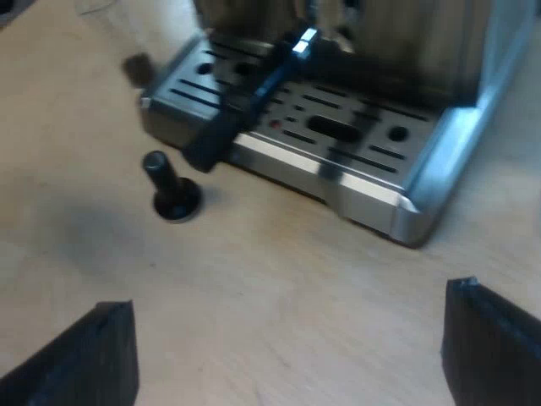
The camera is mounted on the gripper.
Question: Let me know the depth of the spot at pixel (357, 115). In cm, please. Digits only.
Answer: 47.7

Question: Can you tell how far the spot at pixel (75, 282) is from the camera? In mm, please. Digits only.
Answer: 495

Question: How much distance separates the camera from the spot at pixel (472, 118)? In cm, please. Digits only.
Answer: 46.0

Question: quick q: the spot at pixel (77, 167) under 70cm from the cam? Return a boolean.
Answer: True

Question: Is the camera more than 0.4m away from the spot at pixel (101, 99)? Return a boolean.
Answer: True

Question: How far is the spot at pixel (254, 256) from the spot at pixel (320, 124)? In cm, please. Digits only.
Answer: 13.8

